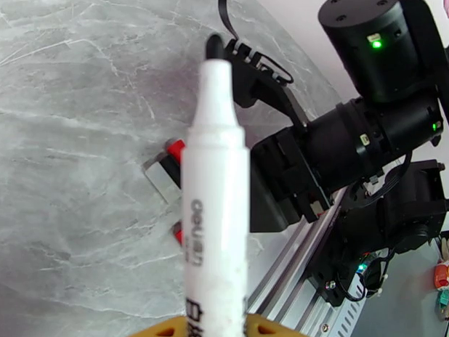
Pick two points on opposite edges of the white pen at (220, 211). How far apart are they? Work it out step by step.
Physical size ≈ 1.4 cm
Edges: (182, 211), (249, 211)
Size in the image = 249 − 182 = 67 px
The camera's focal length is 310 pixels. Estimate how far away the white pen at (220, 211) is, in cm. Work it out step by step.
Depth = focal length × physical size / size in the image = 310 × 1.4 / 67 = 6.5 cm
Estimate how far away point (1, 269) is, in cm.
16.6
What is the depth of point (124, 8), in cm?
31.8
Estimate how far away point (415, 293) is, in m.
0.442
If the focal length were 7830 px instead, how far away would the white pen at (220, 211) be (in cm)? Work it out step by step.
Depth = focal length × physical size / size in the image = 7830 × 1.4 / 67 = 163.6 cm
